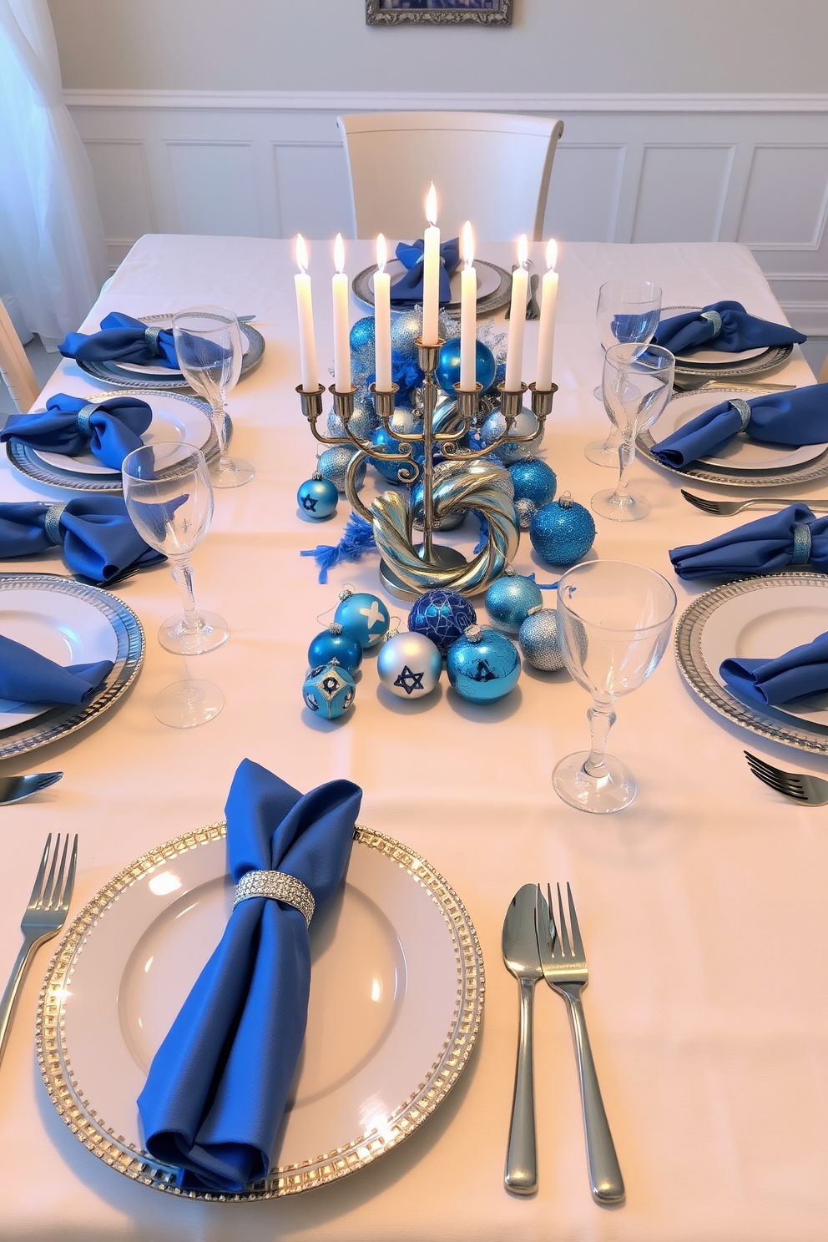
Could you figure out which of the blue cloth napkin near column 249, row 990 and the silver charger plate near column 176, row 376 is farther away?
The silver charger plate.
Hey, how wide's the beaded gold charger plate near column 350, row 1028? I need it in centimetres.
32.3 centimeters.
Tell me the distance from the camera to the beaded gold charger plate near column 350, row 1028. I need it in centimetres.
88.5 centimeters.
What's the camera's distance to the lit white candle near column 468, row 313? I need it in centimetres.
115.4 centimeters.
Check which is bigger: the silver fork near column 571, row 989 or the lit white candle near column 468, row 313.
The silver fork.
In person, which is bigger, the blue cloth napkin near column 249, row 990 or the silver charger plate near column 176, row 376?
The blue cloth napkin.
